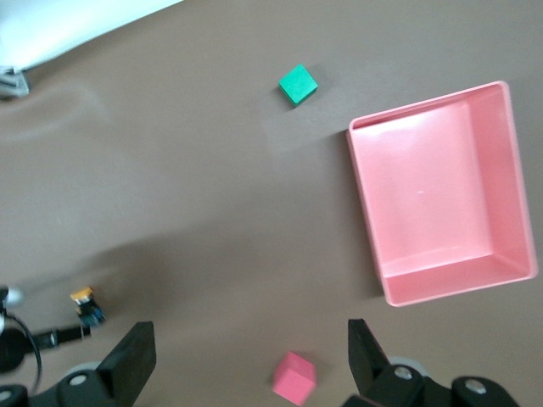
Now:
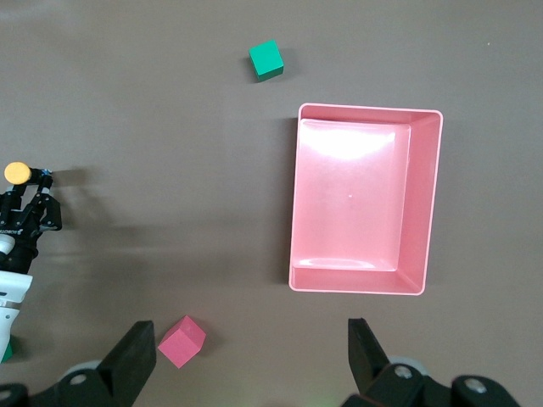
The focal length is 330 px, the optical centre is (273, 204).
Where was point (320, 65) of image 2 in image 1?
[352, 71]
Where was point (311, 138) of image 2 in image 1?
[364, 146]
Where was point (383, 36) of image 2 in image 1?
[409, 18]
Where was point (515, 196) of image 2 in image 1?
out of view
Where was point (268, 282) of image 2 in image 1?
[360, 300]
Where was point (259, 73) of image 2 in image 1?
[295, 100]
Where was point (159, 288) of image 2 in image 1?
[256, 332]
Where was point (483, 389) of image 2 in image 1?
on the gripper
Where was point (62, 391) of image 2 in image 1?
on the gripper
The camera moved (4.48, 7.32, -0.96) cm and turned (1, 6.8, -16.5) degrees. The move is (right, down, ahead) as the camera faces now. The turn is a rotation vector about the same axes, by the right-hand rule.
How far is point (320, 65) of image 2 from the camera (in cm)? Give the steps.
Same point in image 1: (352, 71)
Lens distortion: small
With the camera's turn undone = (352, 71) rotated by (-1, -6.8, 16.5) degrees = (344, 102)
Shift in y = 102 − 65 = 37 px
Pixels from centre = 102 − 204 = -102 px
Depth = (focal length × move down − pixels from centre × move ahead) / shift = (330 × 7.32 − (-102) × (-0.96)) / 37 = (2415.6 − 97.92) / 37 = 2317.68 / 37 = 62.6 cm
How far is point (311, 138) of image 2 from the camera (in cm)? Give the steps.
Same point in image 1: (364, 146)
Lens distortion: small
With the camera's turn undone = (364, 146) rotated by (-1, -6.8, 16.5) degrees = (335, 175)
Shift in y = 175 − 138 = 37 px
Pixels from centre = 175 − 204 = -29 px
Depth = (focal length × move down − pixels from centre × move ahead) / shift = (330 × 7.32 − (-29) × (-0.96)) / 37 = (2415.6 − 27.84) / 37 = 2387.76 / 37 = 64.5 cm
